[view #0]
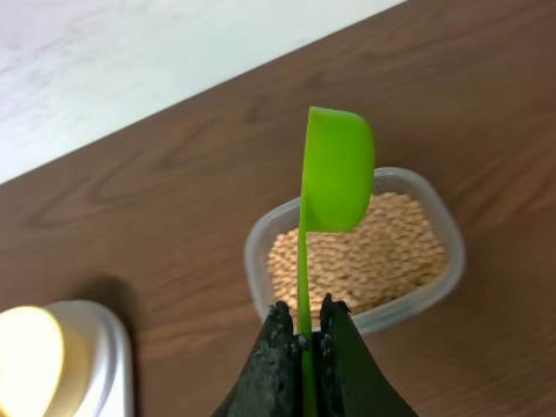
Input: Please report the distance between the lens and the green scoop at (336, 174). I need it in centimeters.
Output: roughly 11.9 cm
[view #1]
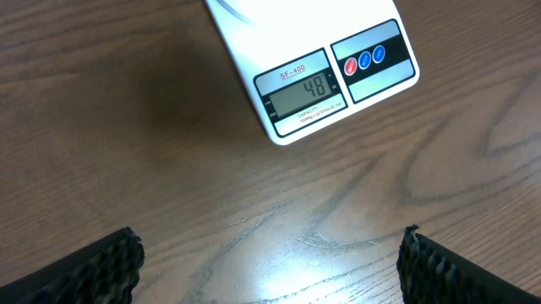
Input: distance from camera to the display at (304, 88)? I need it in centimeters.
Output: roughly 23.0 cm
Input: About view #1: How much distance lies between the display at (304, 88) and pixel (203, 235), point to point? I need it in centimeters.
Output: roughly 15.0 cm
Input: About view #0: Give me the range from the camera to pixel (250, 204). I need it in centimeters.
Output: roughly 42.9 cm
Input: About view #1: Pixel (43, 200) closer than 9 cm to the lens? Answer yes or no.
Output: no
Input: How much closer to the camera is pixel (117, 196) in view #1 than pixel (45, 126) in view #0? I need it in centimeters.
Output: 31.3 cm
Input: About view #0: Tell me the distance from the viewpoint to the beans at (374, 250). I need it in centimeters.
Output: roughly 30.2 cm
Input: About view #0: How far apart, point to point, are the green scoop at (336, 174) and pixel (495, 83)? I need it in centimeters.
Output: roughly 39.0 cm
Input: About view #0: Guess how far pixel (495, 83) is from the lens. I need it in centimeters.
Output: roughly 40.8 cm
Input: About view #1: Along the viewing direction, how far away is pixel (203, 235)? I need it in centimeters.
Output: roughly 23.2 cm
